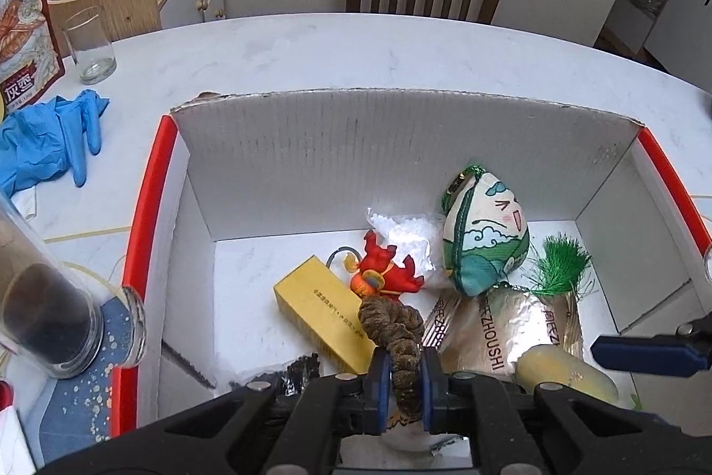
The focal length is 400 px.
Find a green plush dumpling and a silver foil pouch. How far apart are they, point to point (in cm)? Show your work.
Green plush dumpling: pixel (487, 237), depth ≈ 20.7 cm
Silver foil pouch: pixel (505, 333), depth ≈ 20.2 cm
Offset across the image ≈ 5.1 cm
Depth offset = 20.7 - 20.2 = 0.5 cm
Straight-line distance = sqrt(offset across the image^2 + depth offset^2) = sqrt(5.1^2 + 0.5^2) = 5.1 cm
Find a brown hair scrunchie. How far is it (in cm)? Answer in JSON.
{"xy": [393, 333], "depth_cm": 15.2}
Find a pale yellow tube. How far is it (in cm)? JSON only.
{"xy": [567, 371], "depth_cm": 16.5}
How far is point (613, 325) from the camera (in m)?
0.258
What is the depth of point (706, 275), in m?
0.175
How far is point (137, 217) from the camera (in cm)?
12.5
